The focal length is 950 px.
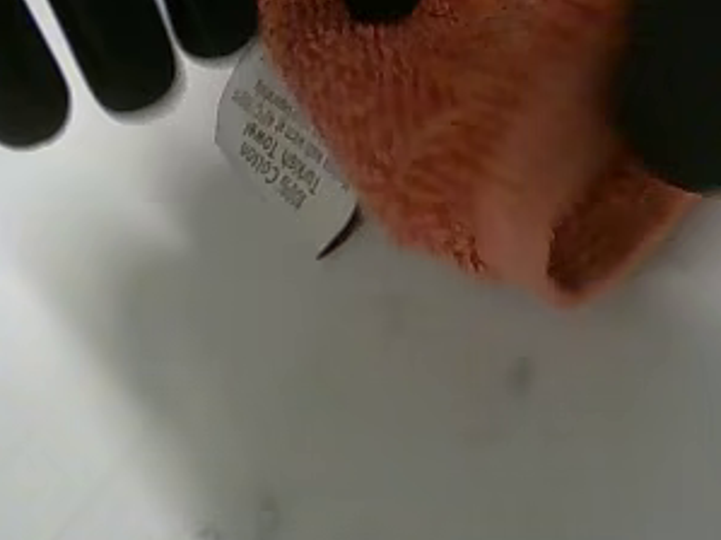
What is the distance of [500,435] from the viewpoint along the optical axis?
12.4 cm

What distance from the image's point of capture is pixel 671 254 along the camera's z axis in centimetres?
12.8

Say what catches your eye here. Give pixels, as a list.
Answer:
- white care label [280, 153]

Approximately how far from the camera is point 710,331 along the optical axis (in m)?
0.118

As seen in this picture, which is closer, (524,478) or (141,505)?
(524,478)

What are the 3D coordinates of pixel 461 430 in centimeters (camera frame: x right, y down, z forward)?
(1.3, 2.1, 12.8)

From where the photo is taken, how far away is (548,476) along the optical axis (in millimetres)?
118

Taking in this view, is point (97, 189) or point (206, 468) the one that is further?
point (97, 189)

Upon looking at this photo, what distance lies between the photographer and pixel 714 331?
4.65 inches

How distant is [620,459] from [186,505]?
6.5cm

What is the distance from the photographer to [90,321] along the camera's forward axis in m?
0.183

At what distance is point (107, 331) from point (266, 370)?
42 mm

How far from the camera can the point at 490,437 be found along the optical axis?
125mm

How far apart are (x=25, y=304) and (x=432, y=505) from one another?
111mm

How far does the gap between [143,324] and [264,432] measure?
0.133ft

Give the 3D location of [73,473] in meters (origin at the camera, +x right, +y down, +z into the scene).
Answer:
(-0.049, 0.034, 0.162)

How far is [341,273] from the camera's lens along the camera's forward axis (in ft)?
0.511
